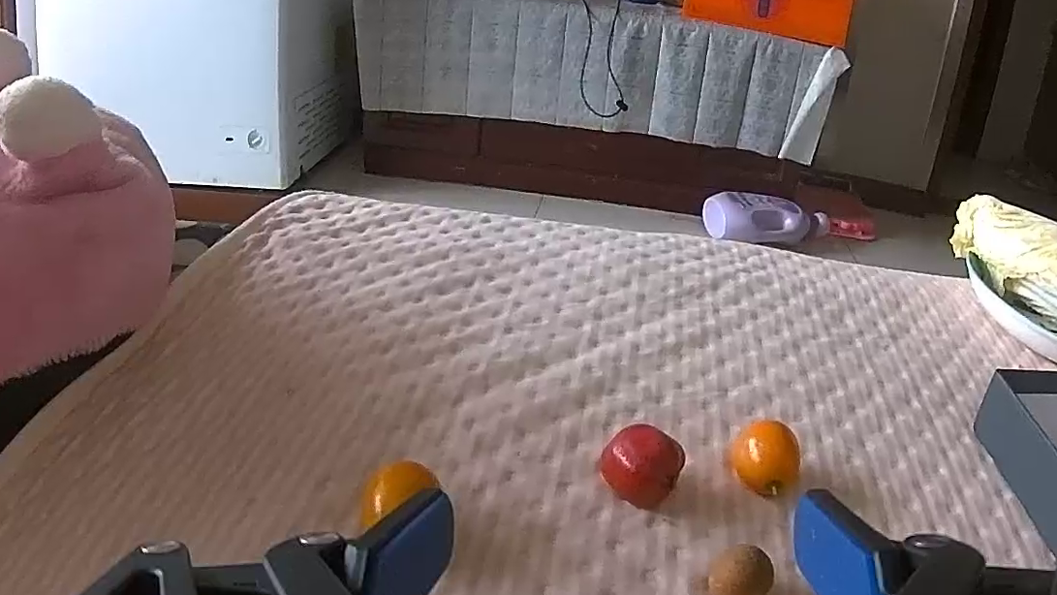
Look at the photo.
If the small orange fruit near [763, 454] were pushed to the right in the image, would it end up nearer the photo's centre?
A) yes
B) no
B)
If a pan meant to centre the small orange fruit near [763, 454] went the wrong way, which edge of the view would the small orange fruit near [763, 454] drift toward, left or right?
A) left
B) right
B)
